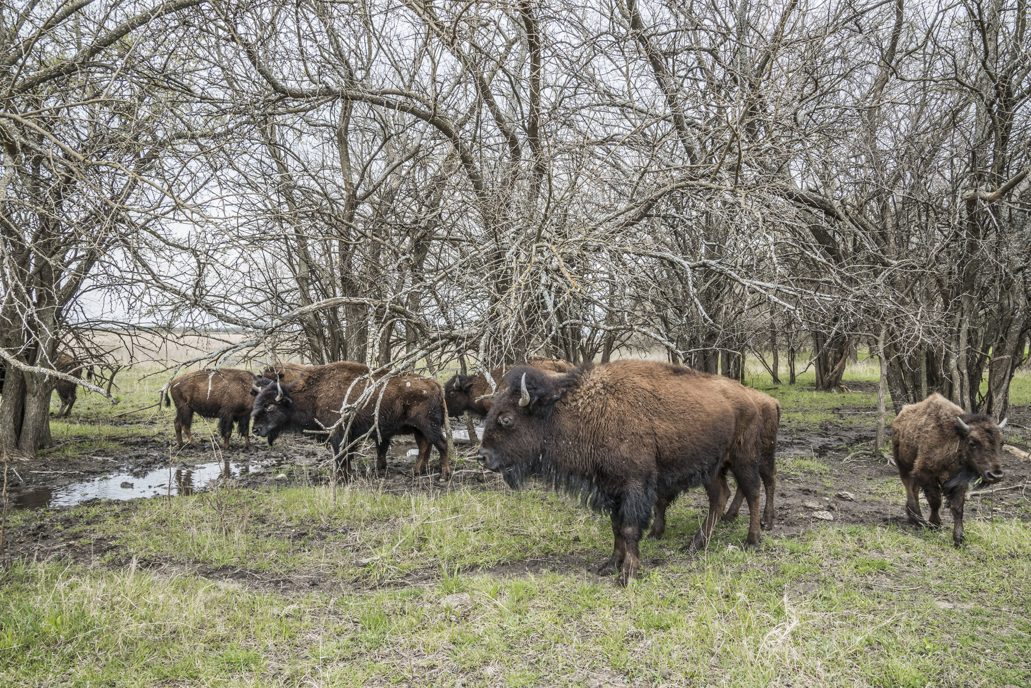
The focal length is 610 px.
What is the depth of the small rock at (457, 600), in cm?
501.6
